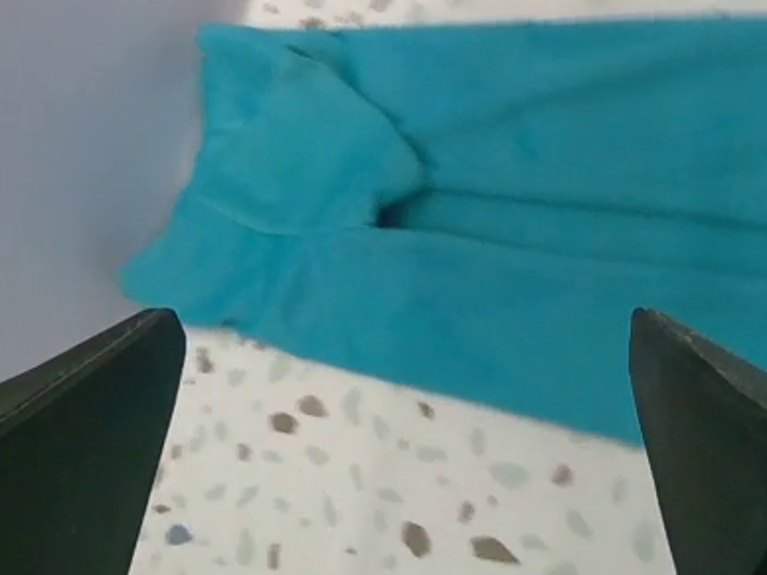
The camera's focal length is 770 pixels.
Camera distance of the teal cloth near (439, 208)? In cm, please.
I'd estimate 45.5 centimetres.
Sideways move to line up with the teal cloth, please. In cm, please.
Should be 0.6 centimetres to the right.
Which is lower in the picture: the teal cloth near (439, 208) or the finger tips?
The finger tips are lower in the picture.
